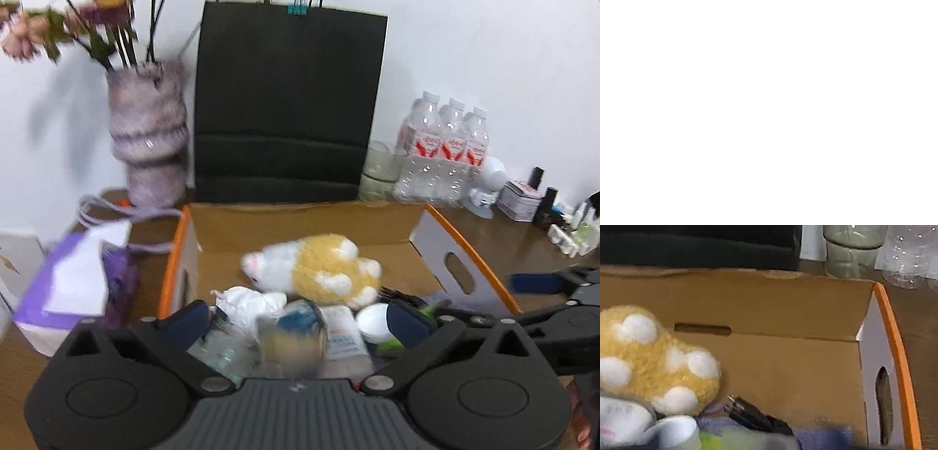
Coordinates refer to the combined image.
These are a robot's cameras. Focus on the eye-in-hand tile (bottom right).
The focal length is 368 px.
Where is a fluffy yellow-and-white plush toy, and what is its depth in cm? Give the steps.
Pixel: (649, 361)
Edge pixels: (619, 396), (665, 328)
Size in pixels = √((665 - 619)² + (396 - 328)²) = 82 px
Real size ≈ 5.6 cm
Distance from the camera = focal length × real size / size in pixels = 368 × 5.6 / 82 = 25.1 cm
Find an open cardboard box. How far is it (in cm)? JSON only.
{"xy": [865, 308], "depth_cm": 32.4}
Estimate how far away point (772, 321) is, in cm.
34.5
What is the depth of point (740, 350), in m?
0.34
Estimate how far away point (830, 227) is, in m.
0.41
